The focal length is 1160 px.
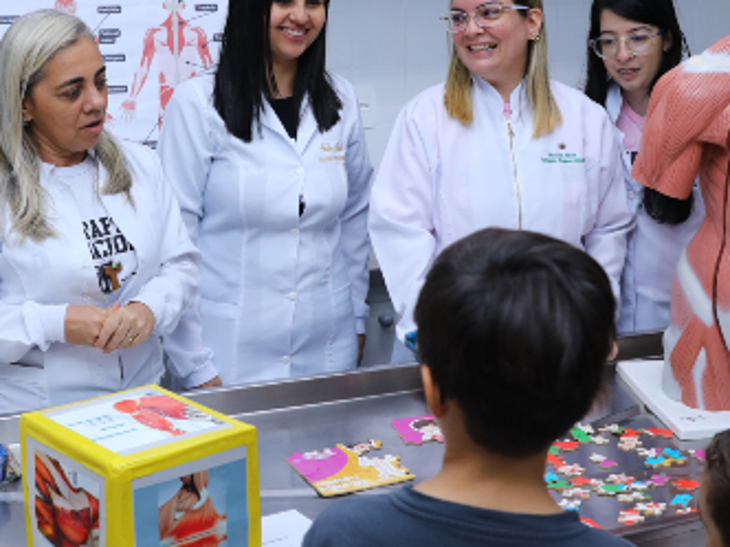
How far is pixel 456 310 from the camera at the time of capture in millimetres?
983

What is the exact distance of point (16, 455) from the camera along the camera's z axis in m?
1.63

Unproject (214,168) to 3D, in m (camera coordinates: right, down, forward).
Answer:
(-0.32, -0.23, 2.45)

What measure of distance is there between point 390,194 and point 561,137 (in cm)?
37

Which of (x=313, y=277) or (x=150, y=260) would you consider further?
(x=313, y=277)

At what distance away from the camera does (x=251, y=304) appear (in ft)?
8.34

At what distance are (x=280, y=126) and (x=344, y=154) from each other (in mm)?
174

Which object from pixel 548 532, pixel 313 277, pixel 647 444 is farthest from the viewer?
pixel 313 277

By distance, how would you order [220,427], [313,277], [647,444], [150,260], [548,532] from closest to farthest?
[548,532]
[220,427]
[647,444]
[150,260]
[313,277]

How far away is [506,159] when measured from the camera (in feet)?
7.50

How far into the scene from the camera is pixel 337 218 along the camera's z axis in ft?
8.44

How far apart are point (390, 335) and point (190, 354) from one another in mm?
1106

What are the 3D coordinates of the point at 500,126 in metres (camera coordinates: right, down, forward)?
(0.27, -0.29, 2.30)

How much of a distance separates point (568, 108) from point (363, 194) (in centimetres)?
53

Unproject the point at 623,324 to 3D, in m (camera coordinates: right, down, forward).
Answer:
(0.56, 0.11, 2.58)

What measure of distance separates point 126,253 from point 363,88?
159 centimetres

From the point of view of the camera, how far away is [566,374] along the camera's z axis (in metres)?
0.98

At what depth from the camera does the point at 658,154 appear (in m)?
1.84

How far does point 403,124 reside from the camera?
2.29 m

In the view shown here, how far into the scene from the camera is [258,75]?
7.90 feet

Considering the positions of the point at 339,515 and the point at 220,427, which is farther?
the point at 220,427

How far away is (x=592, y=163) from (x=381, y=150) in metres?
1.26

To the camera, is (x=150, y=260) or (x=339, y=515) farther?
(x=150, y=260)
